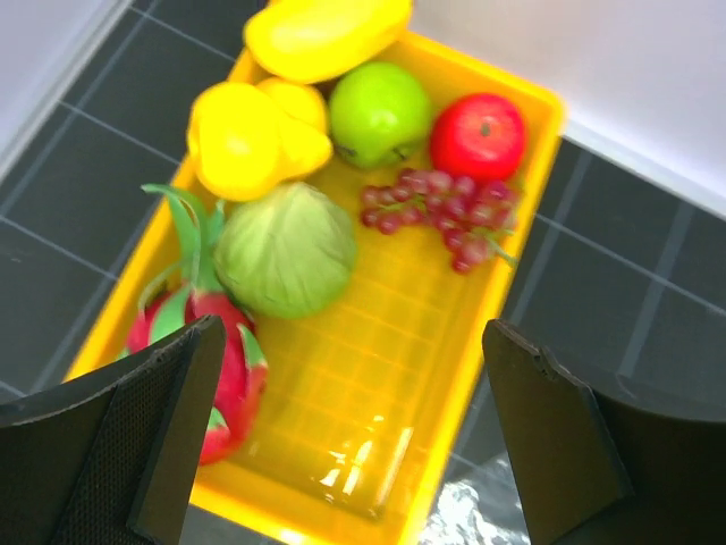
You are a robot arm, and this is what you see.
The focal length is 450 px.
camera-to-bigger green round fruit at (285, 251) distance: 11.1 in
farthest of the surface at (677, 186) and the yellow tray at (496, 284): the surface at (677, 186)
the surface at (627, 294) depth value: 15.2 in
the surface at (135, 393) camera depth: 3.6 in
